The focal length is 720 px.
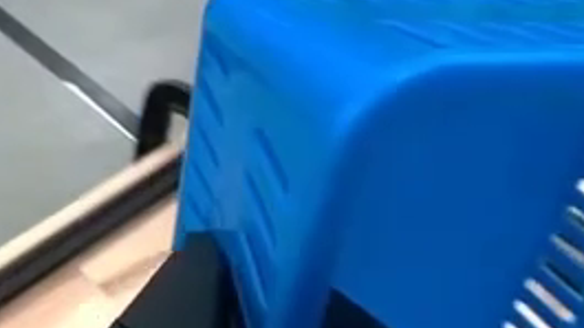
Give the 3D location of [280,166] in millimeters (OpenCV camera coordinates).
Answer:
(-2, 0, 78)

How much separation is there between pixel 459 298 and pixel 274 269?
0.13 metres

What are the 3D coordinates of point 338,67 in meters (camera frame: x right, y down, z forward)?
(0.004, -0.009, 0.072)

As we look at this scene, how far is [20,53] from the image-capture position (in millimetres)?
2072

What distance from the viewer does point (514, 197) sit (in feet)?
0.60

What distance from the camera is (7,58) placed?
6.690 ft

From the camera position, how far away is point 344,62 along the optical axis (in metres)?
0.07

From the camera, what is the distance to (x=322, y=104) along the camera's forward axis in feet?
0.23

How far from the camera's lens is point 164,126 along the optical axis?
69.2 centimetres

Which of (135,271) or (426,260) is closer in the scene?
(426,260)

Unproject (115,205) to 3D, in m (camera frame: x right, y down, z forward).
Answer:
(-0.148, 0.035, 0.585)

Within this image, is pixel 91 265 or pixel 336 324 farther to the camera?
pixel 91 265

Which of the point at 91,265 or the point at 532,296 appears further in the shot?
the point at 91,265

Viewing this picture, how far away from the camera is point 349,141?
6.7 centimetres

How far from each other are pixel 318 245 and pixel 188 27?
2390mm

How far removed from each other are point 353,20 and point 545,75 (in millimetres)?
24

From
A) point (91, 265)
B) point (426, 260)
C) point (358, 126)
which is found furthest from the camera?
point (91, 265)

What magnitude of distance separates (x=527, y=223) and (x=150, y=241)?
434 millimetres

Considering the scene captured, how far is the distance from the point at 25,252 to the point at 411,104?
0.51 metres

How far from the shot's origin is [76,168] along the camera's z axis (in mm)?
1802

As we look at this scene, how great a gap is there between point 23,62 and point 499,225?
206.8 cm

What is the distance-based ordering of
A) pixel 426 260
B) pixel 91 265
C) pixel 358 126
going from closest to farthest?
pixel 358 126, pixel 426 260, pixel 91 265

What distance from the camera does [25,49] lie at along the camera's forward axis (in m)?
2.08
